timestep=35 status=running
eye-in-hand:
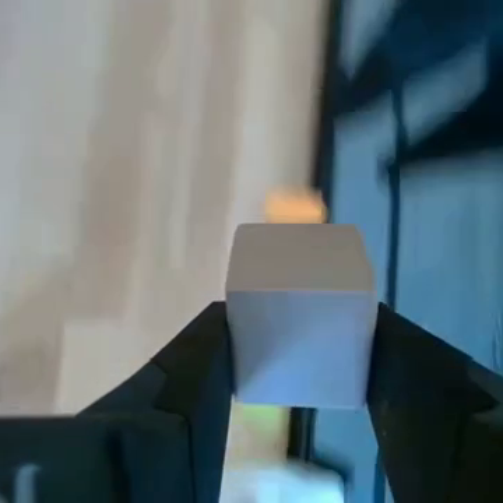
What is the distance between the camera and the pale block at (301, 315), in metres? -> 0.090
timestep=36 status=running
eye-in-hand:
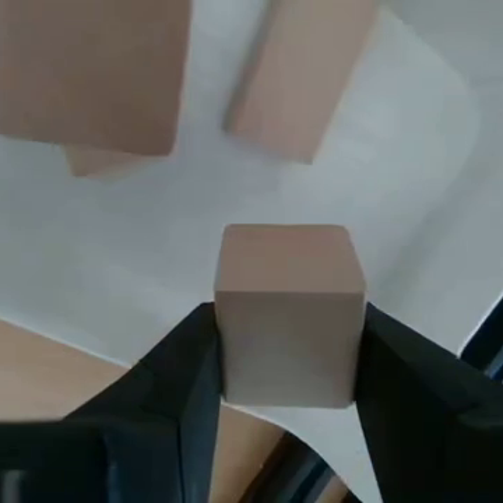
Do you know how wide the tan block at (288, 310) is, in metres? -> 0.029
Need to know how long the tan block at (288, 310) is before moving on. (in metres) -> 0.042
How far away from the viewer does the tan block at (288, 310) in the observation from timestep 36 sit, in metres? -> 0.088
